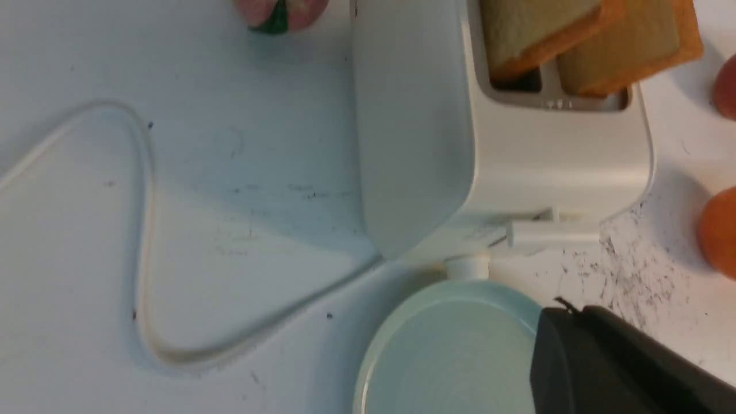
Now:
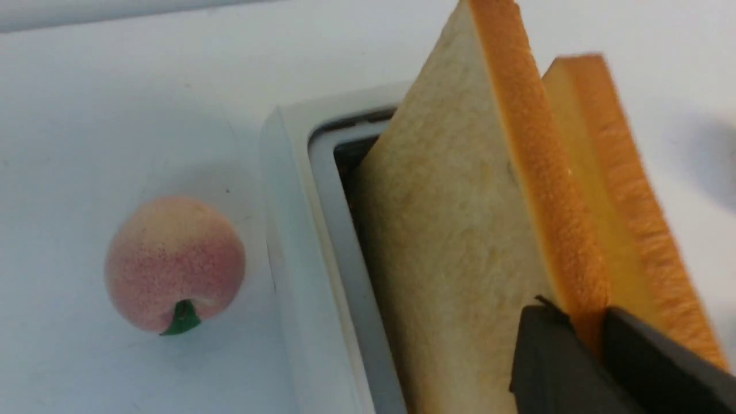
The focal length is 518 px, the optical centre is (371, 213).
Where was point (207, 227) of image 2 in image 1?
out of view
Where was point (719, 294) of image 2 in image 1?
[665, 160]
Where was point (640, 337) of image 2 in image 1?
on the gripper
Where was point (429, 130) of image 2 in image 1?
out of view
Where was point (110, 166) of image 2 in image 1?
out of view
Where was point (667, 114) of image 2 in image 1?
hidden
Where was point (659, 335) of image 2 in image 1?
on the gripper
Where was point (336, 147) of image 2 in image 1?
out of view
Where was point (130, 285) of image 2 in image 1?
out of view
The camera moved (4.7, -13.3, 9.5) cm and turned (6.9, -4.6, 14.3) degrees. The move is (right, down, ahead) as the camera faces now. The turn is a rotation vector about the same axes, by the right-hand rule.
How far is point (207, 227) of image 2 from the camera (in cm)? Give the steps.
Same point in image 1: out of view, so can't triangulate
Depth ≈ 29.4 cm
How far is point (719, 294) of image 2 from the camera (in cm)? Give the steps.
Same point in image 1: (665, 160)
Lens distortion: small
Without the rotation = (665, 160) rotated by (-6.9, 4.6, -14.3) degrees = (702, 142)
Parallax in y = 142 − 294 = -152 px
Pixels from centre = 142 − 213 = -71 px
Depth = (focal length × move down − pixels from centre × move ahead) / parallax = (518 × (-13.3) − (-71) × 9.5) / (-152) = (-6889.4 − (-674.5)) / (-152) = -6214.9 / (-152) = 40.9 cm
